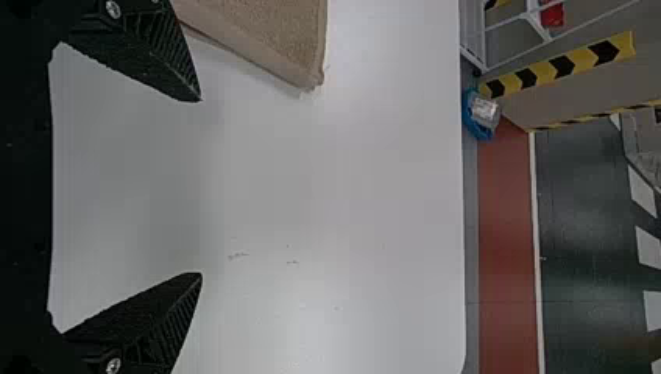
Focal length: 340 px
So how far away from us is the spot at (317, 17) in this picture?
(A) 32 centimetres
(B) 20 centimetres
(A) 32 centimetres
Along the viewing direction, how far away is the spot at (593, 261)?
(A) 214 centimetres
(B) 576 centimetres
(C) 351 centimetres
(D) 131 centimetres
(C) 351 centimetres
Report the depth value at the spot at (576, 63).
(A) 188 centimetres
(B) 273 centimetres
(A) 188 centimetres
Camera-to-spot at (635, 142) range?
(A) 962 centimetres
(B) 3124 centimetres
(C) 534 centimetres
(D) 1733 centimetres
(C) 534 centimetres
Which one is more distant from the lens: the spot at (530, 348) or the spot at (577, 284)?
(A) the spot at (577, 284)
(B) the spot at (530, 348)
(A) the spot at (577, 284)
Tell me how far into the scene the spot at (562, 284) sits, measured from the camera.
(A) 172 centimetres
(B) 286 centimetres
(B) 286 centimetres
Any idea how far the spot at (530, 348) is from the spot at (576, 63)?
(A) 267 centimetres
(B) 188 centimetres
(B) 188 centimetres
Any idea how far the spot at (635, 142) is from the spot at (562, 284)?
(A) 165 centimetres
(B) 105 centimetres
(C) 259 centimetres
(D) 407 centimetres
(D) 407 centimetres
